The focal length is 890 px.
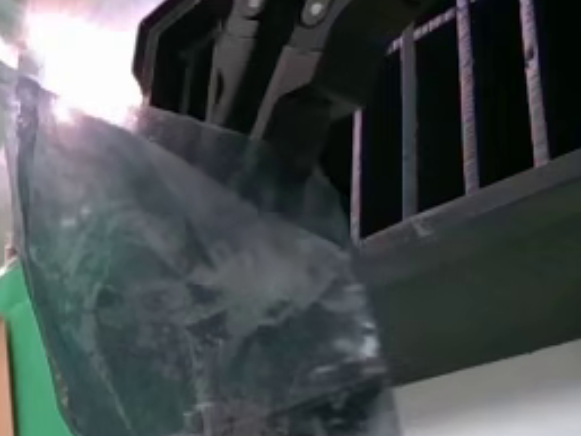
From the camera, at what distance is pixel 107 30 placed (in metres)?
3.403

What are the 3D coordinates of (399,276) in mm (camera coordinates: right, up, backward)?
(54, -30, -468)

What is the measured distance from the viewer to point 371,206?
1.691 ft

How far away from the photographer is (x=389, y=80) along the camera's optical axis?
22.70 inches

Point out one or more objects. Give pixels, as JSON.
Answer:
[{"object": "packaging", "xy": [215, 362]}]

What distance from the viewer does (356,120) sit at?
550 mm

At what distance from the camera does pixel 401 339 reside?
53.8 cm

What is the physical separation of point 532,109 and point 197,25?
370 mm

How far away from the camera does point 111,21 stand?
339.2cm

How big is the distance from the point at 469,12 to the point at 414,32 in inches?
1.51

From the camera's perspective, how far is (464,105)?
0.473 m

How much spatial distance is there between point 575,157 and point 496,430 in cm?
21.1

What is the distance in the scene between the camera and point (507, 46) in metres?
0.514

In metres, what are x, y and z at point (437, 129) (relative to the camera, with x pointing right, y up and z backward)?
(0.079, 0.048, -0.510)
